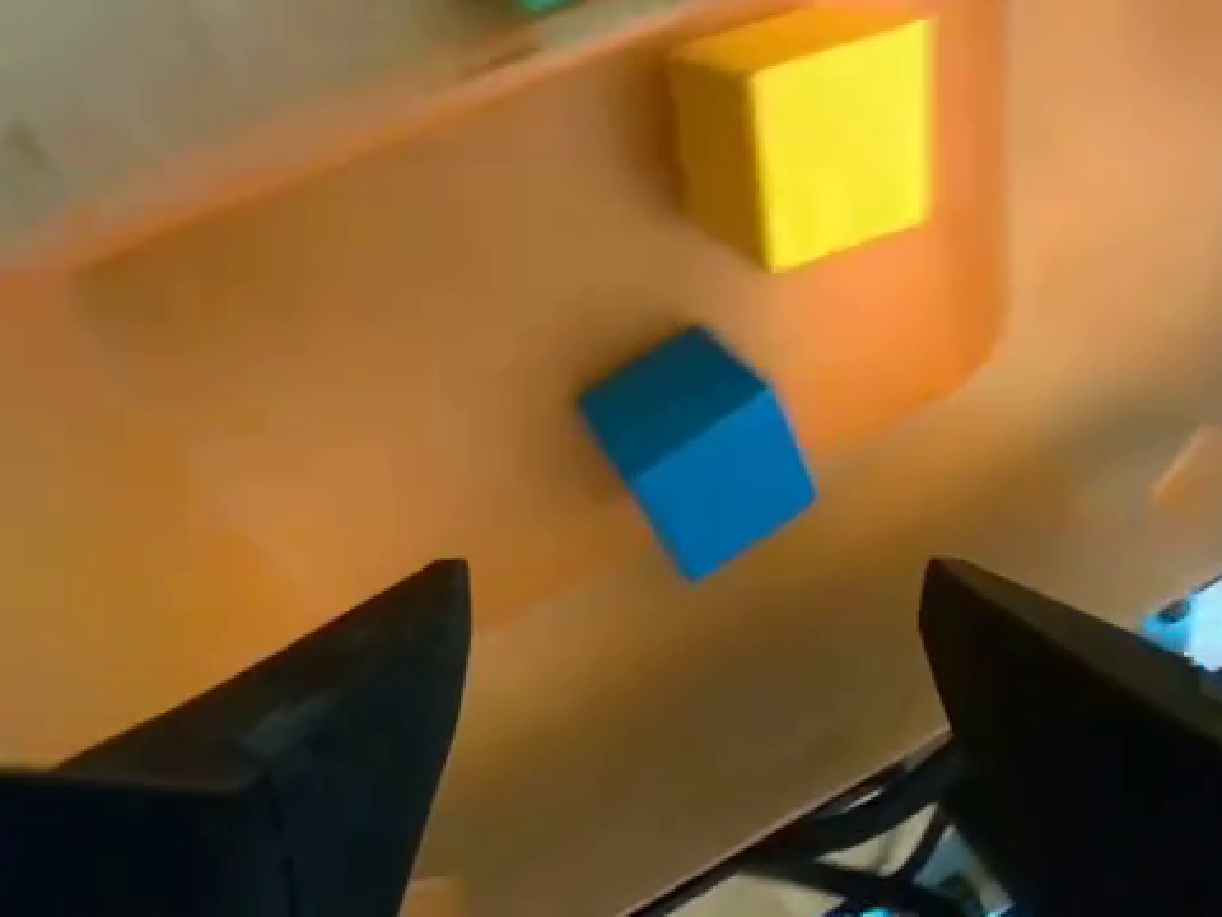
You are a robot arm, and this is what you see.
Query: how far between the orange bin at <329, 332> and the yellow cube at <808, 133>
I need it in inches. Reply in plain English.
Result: The vector from the orange bin to the yellow cube at <808, 133> has a length of 3 inches.
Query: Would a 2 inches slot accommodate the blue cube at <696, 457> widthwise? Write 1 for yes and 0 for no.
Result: 1
